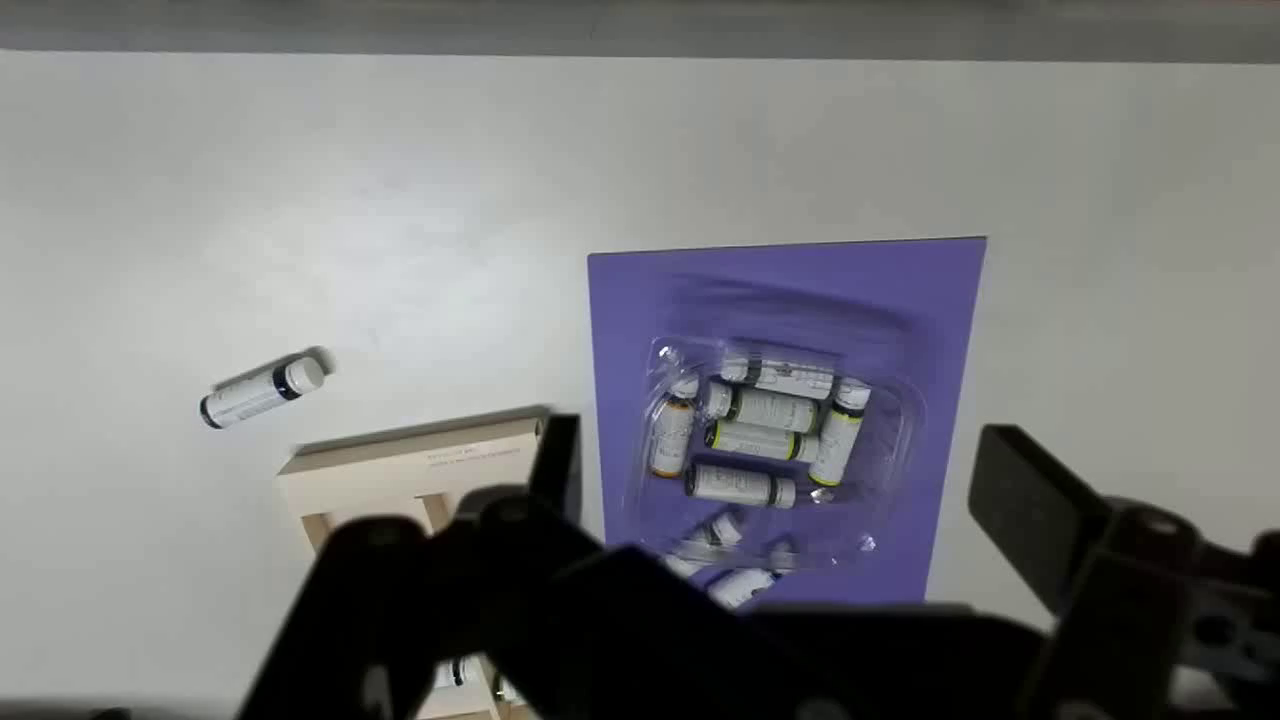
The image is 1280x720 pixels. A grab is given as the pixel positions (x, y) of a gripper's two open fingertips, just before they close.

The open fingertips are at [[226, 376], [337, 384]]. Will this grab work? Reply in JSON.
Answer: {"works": false, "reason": "slips"}

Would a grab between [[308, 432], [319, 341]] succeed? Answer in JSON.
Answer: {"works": false, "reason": "slips"}

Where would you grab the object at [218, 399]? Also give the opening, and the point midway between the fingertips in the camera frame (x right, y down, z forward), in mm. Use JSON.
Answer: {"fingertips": [[243, 360], [282, 414]], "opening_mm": 44, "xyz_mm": [-252, 16, 489]}

